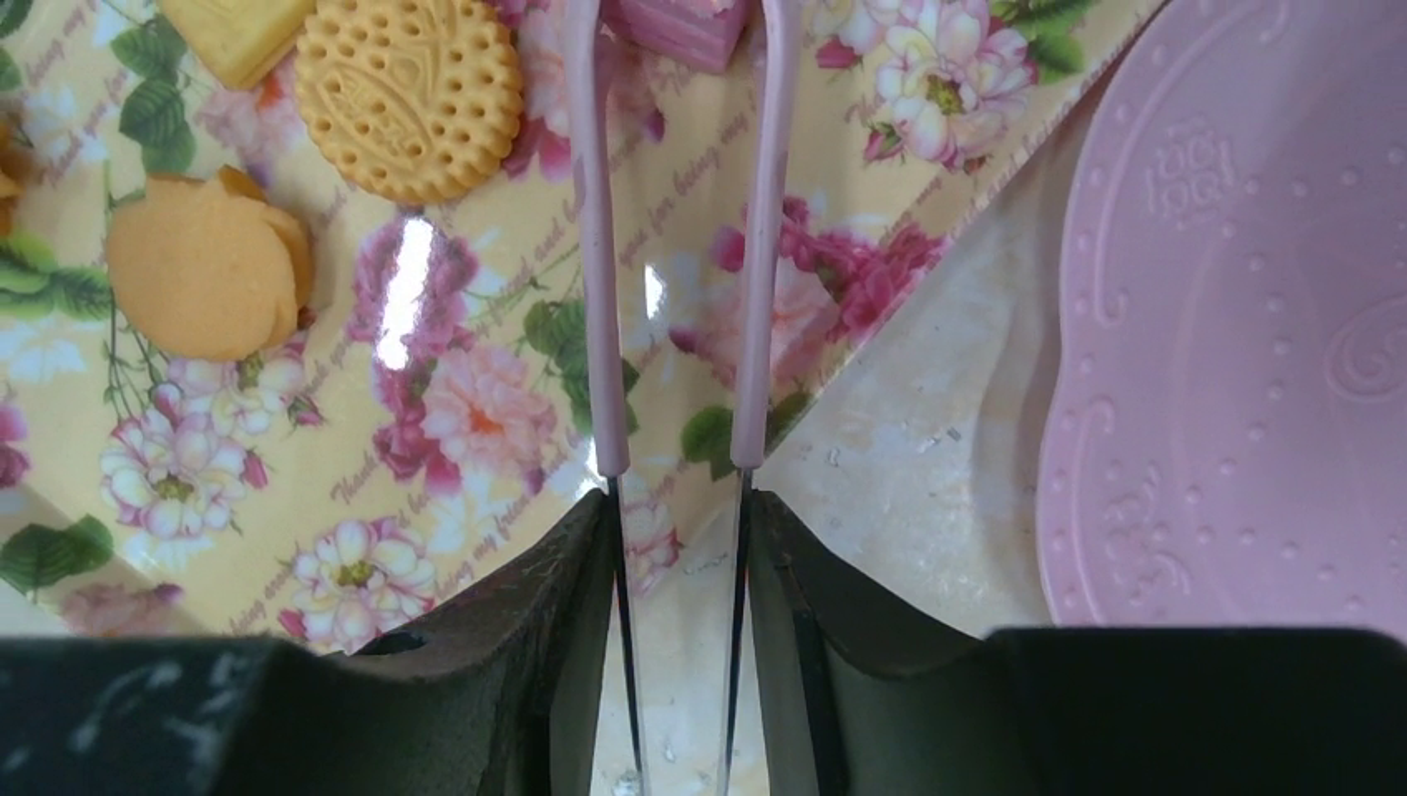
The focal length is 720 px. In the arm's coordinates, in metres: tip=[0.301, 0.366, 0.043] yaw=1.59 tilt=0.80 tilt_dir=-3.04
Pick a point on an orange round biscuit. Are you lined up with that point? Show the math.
Orange round biscuit: pixel (407, 90)
Spot straight below the gripper: (693, 484)
Error right in the image ≈ -0.057 m
Error up in the image ≈ 0.084 m
Image right, in the arm's axes = (cos(yaw), sin(yaw)) = (cos(1.59), sin(1.59)) = (-0.019, 1.000)
Image up, in the arm's axes = (-sin(yaw), cos(yaw)) = (-1.000, -0.019)
Move = error right * image right + error up * image up = -0.057 * (-0.019, 1.000) + 0.084 * (-1.000, -0.019) = (-0.083, -0.059) m
Goal = tip + move = (0.301, 0.366) + (-0.083, -0.059) = (0.218, 0.307) m
Distance to move = sqrt((-0.083)^2 + (-0.059)^2) = 0.102 m
Lined up (within 0.02 m)? 0.102 >= 0.02, so no
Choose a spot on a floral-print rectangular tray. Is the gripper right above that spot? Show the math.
Floral-print rectangular tray: pixel (286, 493)
Spot straight below the gripper: (693, 484)
Error right in the image ≈ -0.101 m
Error up in the image ≈ -0.004 m
Image right, in the arm's axes = (cos(yaw), sin(yaw)) = (cos(1.59), sin(1.59)) = (-0.019, 1.000)
Image up, in the arm's axes = (-sin(yaw), cos(yaw)) = (-1.000, -0.019)
Move = error right * image right + error up * image up = -0.101 * (-0.019, 1.000) + (-0.004) * (-1.000, -0.019) = (0.006, -0.101) m
Goal = tip + move = (0.301, 0.366) + (0.006, -0.101) = (0.307, 0.265) m
Distance to move = sqrt(0.006^2 + (-0.101)^2) = 0.101 m
Lined up (within 0.02 m)? 0.101 >= 0.02, so no
